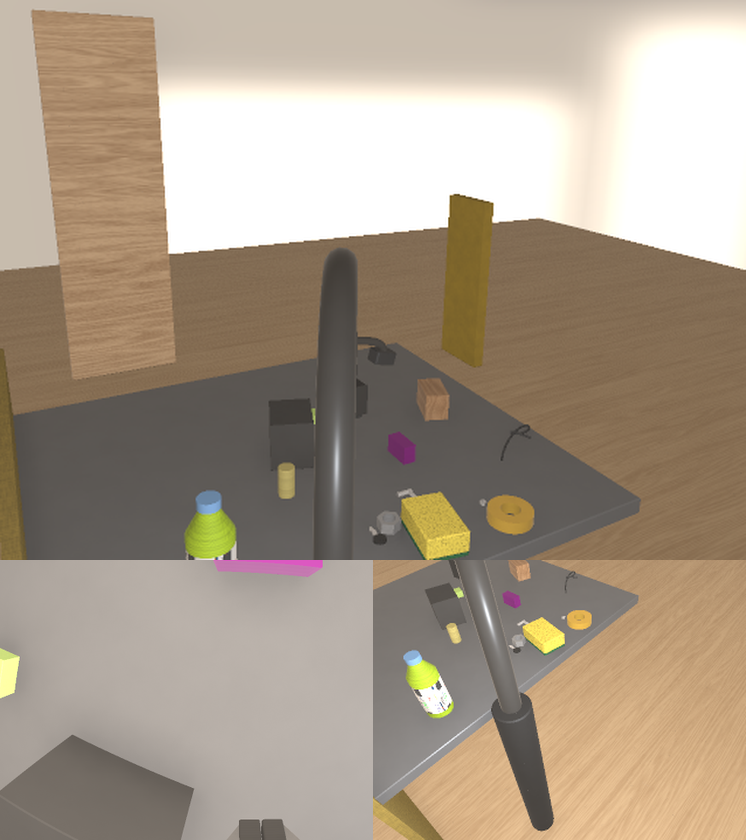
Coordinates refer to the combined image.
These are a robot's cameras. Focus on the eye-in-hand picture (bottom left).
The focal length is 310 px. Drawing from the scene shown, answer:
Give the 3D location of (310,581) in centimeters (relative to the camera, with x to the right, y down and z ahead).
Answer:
(7.2, -7.1, 16.2)

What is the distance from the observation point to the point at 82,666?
200 mm

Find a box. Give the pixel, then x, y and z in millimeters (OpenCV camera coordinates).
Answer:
[89,823], at (-50, 62, 142)

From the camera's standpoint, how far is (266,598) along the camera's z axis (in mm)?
169

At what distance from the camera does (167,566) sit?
0.174 metres

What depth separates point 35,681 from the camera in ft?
0.687

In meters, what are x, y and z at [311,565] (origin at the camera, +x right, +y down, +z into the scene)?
(0.059, -0.066, 0.130)

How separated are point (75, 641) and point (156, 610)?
6.0cm

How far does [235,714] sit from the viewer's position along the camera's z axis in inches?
7.48

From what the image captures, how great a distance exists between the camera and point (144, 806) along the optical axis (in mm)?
170

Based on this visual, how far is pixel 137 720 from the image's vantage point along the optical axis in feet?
0.664

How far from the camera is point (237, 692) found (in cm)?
18.6
